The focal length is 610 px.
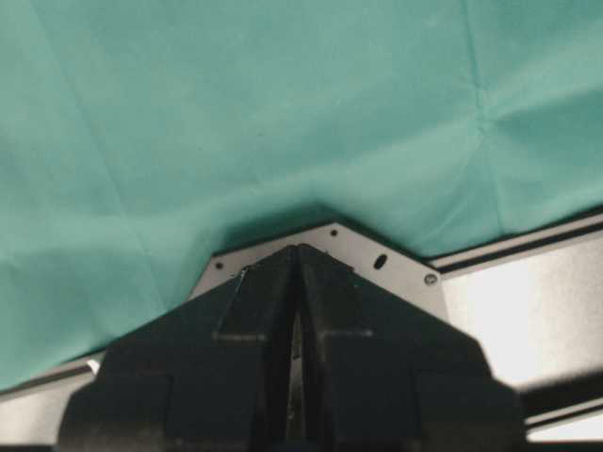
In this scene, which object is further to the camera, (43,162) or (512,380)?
(512,380)

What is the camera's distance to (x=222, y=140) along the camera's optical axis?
37.2 cm

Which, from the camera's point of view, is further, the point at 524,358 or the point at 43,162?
the point at 524,358

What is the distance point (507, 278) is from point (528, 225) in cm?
5.0

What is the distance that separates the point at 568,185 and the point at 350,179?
148 millimetres

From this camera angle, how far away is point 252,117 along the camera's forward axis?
1.204 feet

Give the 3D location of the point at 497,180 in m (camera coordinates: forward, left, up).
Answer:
(0.402, -0.131, 0.036)

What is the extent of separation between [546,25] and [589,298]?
8.52 inches

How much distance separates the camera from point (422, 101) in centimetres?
37.1

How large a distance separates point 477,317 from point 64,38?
0.341 metres

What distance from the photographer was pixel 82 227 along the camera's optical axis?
396 millimetres

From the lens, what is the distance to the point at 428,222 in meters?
0.411

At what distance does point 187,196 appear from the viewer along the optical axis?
0.388 meters

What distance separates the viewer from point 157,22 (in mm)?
341

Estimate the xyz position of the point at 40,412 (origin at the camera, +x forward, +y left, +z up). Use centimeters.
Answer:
(47.2, 19.8, -13.7)

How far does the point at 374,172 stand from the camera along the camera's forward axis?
39.0cm
